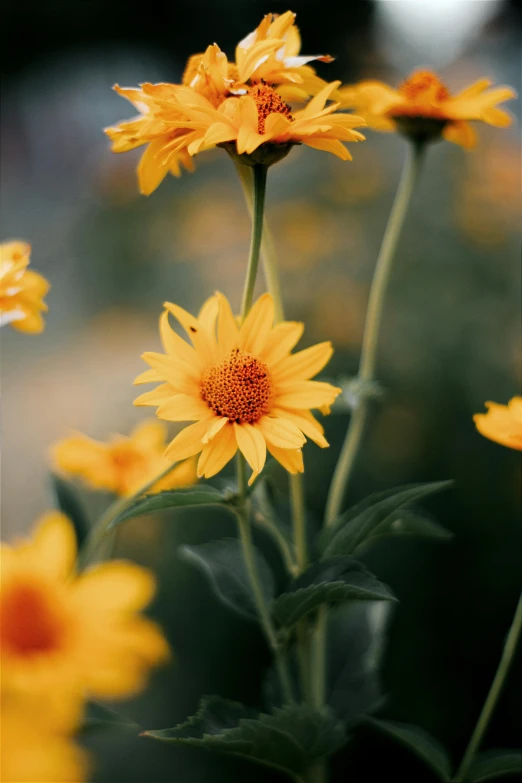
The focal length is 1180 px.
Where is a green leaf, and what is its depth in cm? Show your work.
Position in the image: (261, 734)
Edge pixels: (145, 732), (343, 740)
Size in pixels = sqrt((343 - 145)^2 + (740 - 732)^2) = 198 px
True size: about 5.9 cm
Distance = focal length * true size / size in pixels = 1180 * 5.9 / 198 = 35.2 cm
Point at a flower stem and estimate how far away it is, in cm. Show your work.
Position in the image: (292, 479)
Edge pixels: (248, 167), (308, 691)
Size in pixels = sqrt((308 - 248)^2 + (691 - 167)^2) = 527 px
True size: about 16.8 cm
Distance = focal length * true size / size in pixels = 1180 * 16.8 / 527 = 37.6 cm
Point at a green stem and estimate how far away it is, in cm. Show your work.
Position in the image: (373, 329)
Edge pixels: (331, 524), (412, 143)
Size in pixels = sqrt((412 - 331)^2 + (524 - 143)^2) = 390 px
True size: about 13.6 cm
Distance = focal length * true size / size in pixels = 1180 * 13.6 / 390 = 41.1 cm
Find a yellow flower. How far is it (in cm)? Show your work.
Position in the image: (237, 387)
Edge pixels: (145, 353), (327, 443)
Size in pixels = sqrt((327 - 145)^2 + (443 - 353)^2) = 203 px
True size: about 6.0 cm
Distance = focal length * true size / size in pixels = 1180 * 6.0 / 203 = 34.9 cm
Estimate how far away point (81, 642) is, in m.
0.315
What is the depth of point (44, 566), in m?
0.329
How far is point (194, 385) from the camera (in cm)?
35.0
